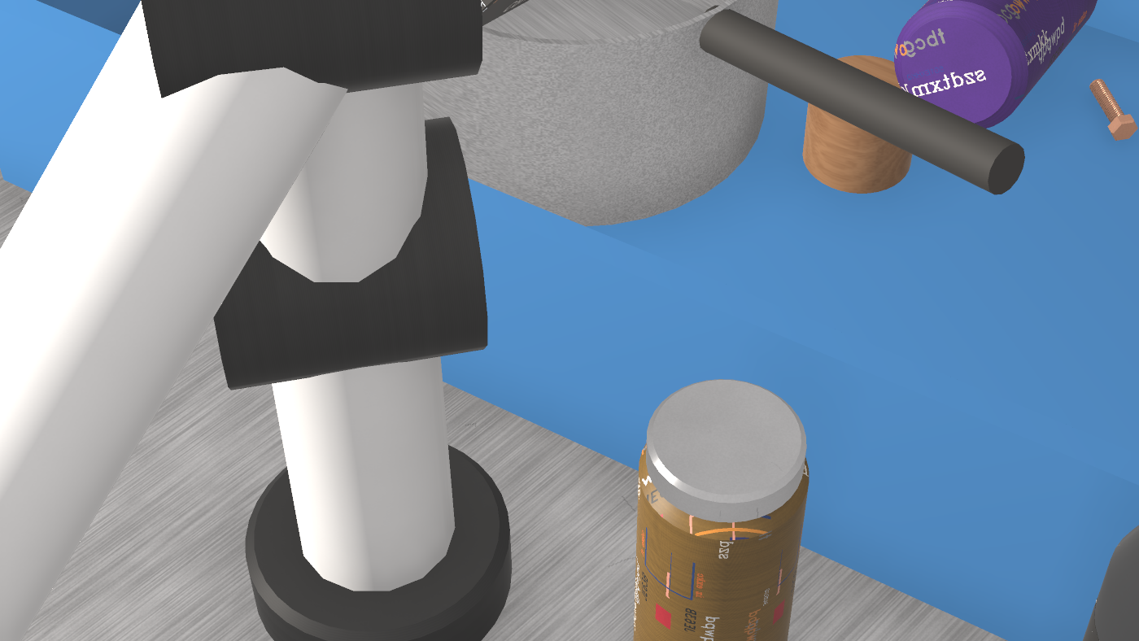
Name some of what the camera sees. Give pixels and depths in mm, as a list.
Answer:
- bolt [1113, 111]: 972 mm

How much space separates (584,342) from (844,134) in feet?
0.674

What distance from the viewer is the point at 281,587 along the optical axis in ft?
2.460

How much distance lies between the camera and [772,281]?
0.906m

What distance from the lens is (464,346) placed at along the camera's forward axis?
646 millimetres

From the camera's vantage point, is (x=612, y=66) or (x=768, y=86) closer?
(x=612, y=66)

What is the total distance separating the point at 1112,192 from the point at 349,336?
471 millimetres

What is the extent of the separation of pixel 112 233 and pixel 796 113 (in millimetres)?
530

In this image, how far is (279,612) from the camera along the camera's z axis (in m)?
0.746

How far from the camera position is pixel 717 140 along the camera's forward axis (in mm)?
925

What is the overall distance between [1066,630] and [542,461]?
231 mm

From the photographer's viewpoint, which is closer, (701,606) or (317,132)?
(317,132)

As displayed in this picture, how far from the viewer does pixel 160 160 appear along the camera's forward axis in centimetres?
51.7

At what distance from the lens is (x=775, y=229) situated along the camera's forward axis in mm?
929

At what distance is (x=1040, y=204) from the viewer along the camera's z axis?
940mm

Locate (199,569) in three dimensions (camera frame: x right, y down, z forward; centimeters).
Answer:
(-15.4, 10.3, 79.9)

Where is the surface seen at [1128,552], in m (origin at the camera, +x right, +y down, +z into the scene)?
(0.180, 0.075, 0.618)

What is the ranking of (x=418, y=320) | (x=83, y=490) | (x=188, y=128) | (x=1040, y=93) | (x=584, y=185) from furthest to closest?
(x=1040, y=93)
(x=584, y=185)
(x=418, y=320)
(x=83, y=490)
(x=188, y=128)
